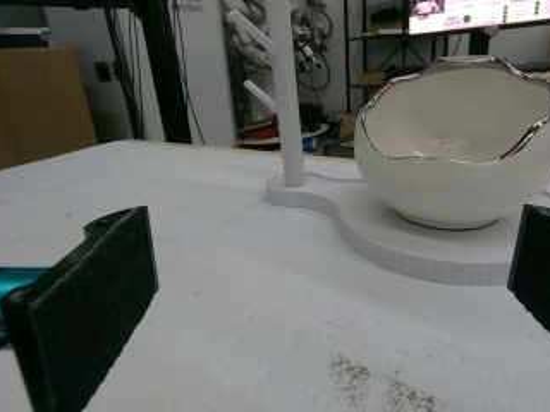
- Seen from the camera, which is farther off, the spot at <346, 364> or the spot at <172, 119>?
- The farther one is the spot at <172, 119>.
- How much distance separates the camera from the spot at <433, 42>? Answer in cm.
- Looks like 260.7 centimetres.
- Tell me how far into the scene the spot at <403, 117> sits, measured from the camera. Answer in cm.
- The depth is 29.1 centimetres.
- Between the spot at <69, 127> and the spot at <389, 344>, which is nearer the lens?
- The spot at <389, 344> is closer.
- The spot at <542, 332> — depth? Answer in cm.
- Close to 16.9 centimetres.
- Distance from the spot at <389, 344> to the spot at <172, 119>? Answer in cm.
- Roughly 144.3 centimetres in a straight line.
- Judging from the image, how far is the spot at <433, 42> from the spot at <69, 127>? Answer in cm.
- It's about 240.7 centimetres.
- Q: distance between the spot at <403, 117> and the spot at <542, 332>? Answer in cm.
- Close to 18.0 centimetres.
